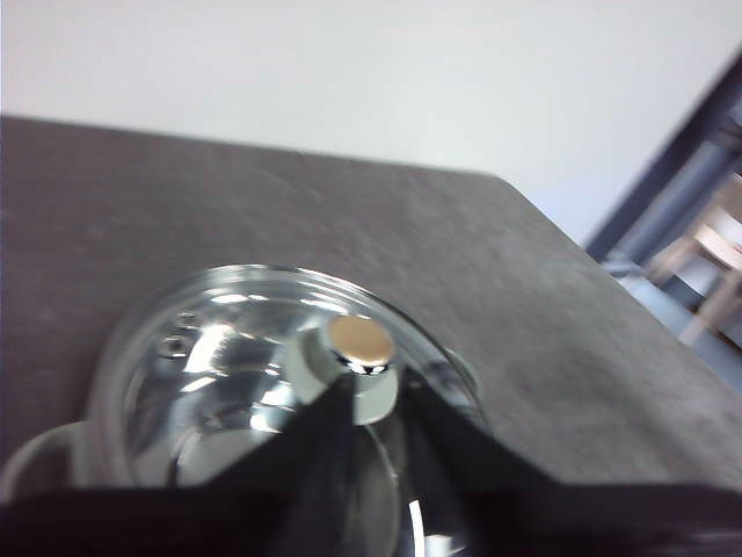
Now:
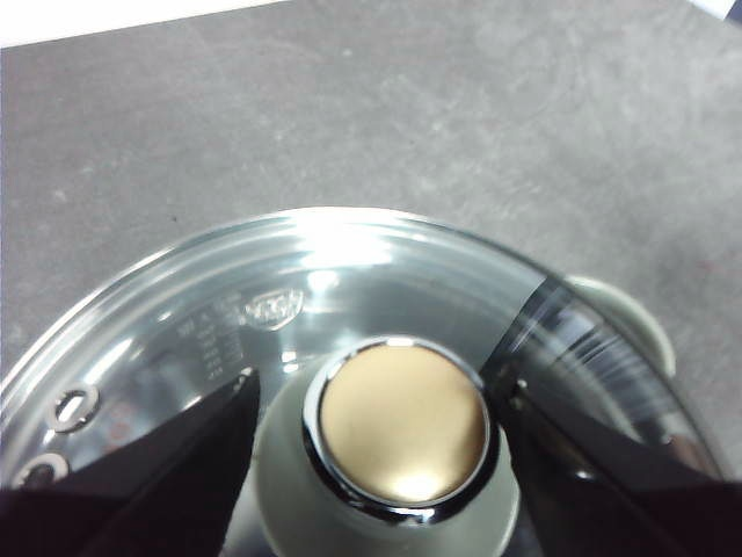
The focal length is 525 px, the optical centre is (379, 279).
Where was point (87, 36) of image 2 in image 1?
[129, 131]
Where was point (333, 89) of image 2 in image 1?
[302, 215]
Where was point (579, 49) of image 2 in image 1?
[473, 235]
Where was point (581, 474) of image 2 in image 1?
on the gripper
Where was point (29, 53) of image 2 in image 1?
[83, 130]
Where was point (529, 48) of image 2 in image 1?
[440, 225]
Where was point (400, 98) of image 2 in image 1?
[347, 232]
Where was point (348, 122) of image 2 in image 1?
[308, 238]
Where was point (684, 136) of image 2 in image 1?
[531, 306]
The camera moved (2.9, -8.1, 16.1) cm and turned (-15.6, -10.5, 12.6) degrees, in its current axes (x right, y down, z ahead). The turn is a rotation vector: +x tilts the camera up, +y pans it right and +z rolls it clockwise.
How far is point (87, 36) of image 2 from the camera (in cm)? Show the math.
Same point in image 1: (129, 131)
Lens distortion: small
Corrected for the turn = (129, 131) rotated by (15.6, 10.5, -12.6) degrees = (177, 32)
Disparity in x = 177 - 87 = 90 px
Pixels from centre = 177 - 379 = -202 px
Depth = (focal length * move right - pixels from centre * move ahead) / disparity = (525 * 2.9 - (-202) * 16.1) / 90 = (1522.5 - (-3252.2)) / 90 = 4774.7 / 90 = 53.1 cm
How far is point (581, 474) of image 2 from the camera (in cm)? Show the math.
Same point in image 1: it moves with the camera, so can't triangulate
Depth by eye ≈ 9.0 cm
